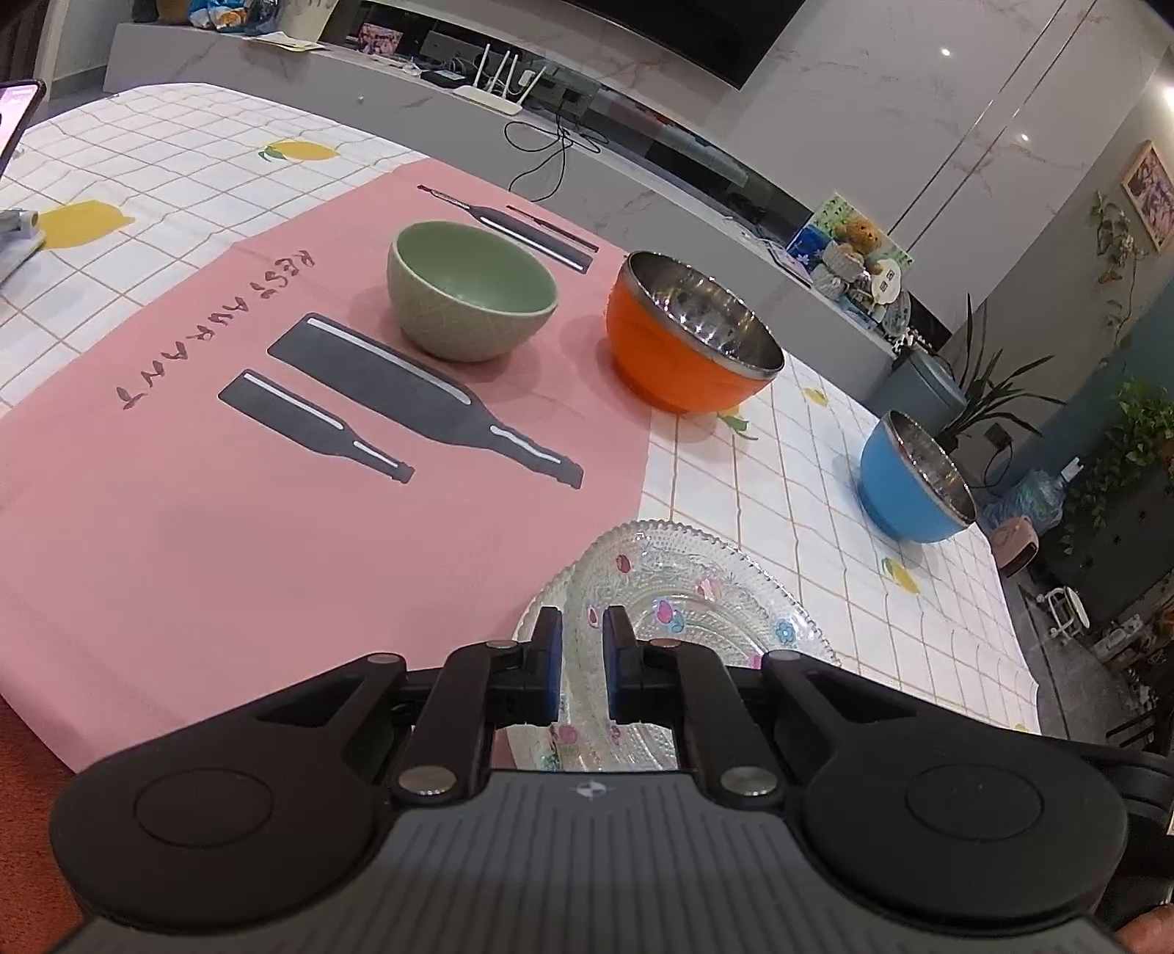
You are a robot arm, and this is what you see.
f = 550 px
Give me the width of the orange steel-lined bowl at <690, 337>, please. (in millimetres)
112 millimetres

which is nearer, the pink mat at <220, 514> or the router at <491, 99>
the pink mat

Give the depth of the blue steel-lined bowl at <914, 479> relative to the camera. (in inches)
15.1 inches

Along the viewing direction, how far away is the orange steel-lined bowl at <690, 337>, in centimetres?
30.4 centimetres

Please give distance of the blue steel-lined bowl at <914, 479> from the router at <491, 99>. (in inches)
59.4 inches

